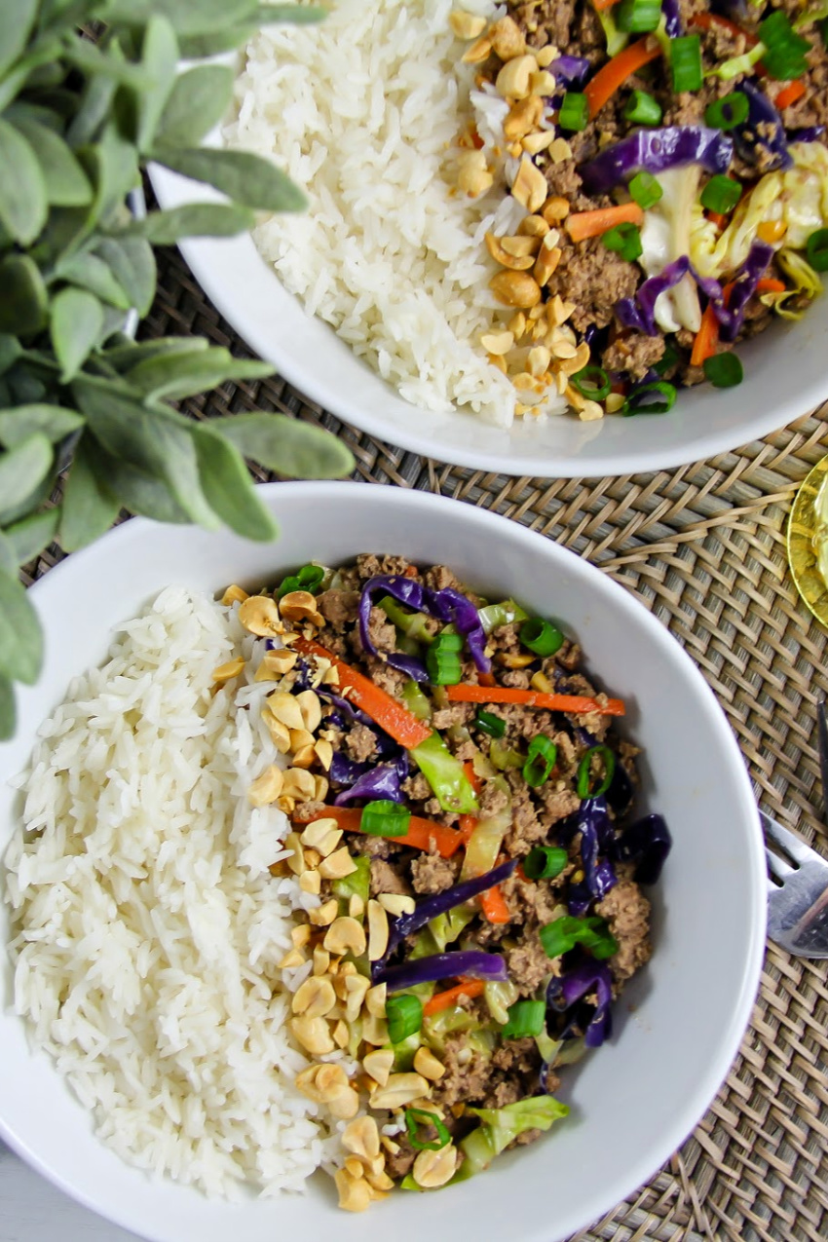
**Question:** Let's figure out how wide the shredded purple cabbage at (658, 154) is.
**Answer:** 0.5 inches

**Question:** Give me the longest visible dimension of the sliced green onion at (578, 934).
**Answer:** 0.9 inches

**Question:** For a two-finger grasp, how wide is the sliced green onion at (578, 934)?
**Answer:** 0.4 inches

**Question:** quick check: the fuzzy lamb's ear leaf at (236, 176) or the shredded purple cabbage at (658, 154) closer to cam?
**Answer:** the fuzzy lamb's ear leaf

**Question:** Estimate the carrot stick at (533, 699)'s real width, not how big it looks in the image.
**Answer:** 0.2 inches

**Question:** what depth is the carrot stick at (533, 699) at
**Answer:** 20.0 inches

